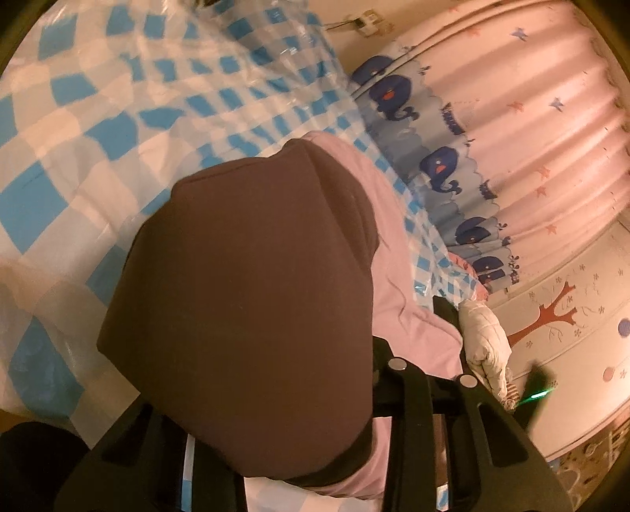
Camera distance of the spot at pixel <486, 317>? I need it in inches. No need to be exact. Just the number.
26
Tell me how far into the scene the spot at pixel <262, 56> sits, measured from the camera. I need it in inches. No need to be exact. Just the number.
18
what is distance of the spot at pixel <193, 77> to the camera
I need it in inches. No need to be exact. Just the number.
12
